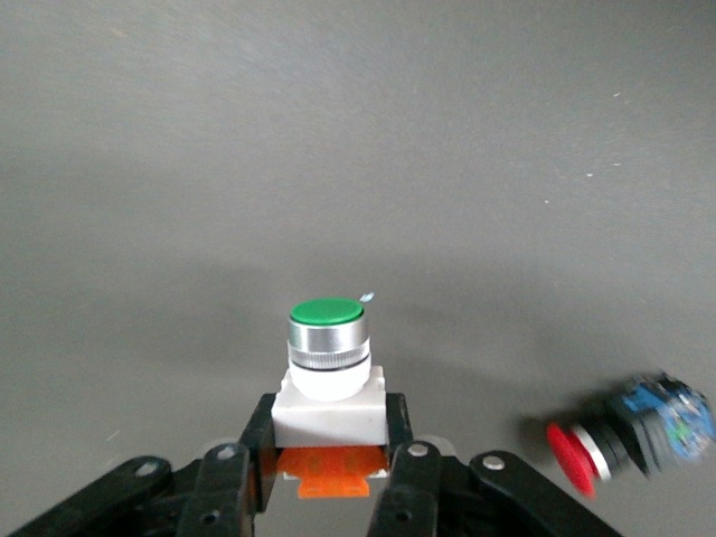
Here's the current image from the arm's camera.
[request] What's the distance to point x=107, y=420 from the camera position? Roughly is fine.
[reply] 251 mm.
[request] Find out if point x=622, y=177 is farther than 300 mm from the camera
Yes or no?
[reply] No
[request] What's the distance to point x=330, y=278 from the camera position? Roughly is fine.
[reply] Roughly 230 mm from the viewpoint.
